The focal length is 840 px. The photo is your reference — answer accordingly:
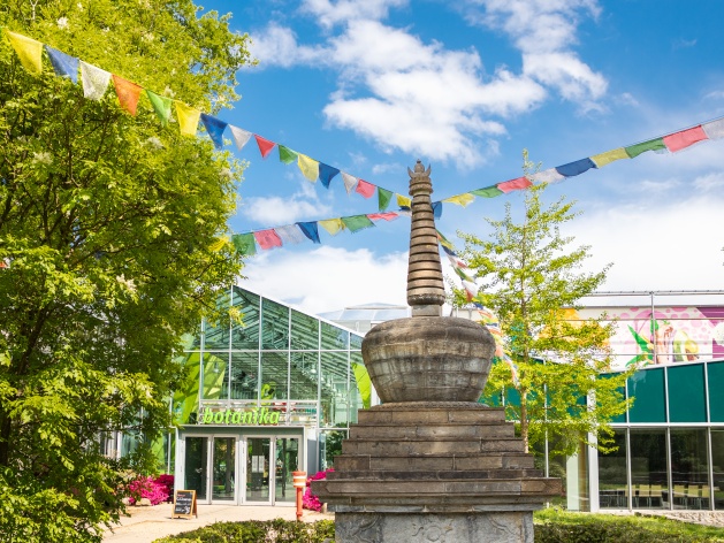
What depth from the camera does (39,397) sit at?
9.81 meters

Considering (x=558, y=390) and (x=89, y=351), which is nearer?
(x=89, y=351)

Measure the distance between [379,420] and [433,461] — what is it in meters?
0.89

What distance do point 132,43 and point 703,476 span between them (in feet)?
76.7

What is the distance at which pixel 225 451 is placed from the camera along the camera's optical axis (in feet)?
103

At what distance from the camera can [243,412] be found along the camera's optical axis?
31.2 m

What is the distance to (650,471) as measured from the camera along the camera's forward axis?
29080 millimetres

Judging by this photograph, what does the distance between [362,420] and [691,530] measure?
1245 centimetres

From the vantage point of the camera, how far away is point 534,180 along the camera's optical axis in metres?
15.0

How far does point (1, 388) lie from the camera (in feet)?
32.0

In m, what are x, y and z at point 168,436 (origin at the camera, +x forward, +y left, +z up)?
(32.77, 7.66, -6.54)

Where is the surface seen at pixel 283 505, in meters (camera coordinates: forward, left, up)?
(30.45, 2.87, -8.55)

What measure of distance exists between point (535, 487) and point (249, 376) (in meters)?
23.3

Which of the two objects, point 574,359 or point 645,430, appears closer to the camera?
point 574,359

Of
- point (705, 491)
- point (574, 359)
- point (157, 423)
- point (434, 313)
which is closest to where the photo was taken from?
point (434, 313)

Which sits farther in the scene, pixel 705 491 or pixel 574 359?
pixel 705 491

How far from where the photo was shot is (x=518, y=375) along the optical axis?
2229 centimetres

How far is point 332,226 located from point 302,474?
11467 mm

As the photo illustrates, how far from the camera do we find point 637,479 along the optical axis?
1145 inches

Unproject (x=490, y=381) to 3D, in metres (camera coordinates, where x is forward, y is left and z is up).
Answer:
(22.11, -3.36, -2.88)

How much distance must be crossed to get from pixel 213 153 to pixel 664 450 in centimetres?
2058

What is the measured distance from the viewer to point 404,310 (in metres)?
45.6

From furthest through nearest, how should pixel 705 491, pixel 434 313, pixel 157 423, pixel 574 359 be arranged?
pixel 705 491 → pixel 574 359 → pixel 157 423 → pixel 434 313
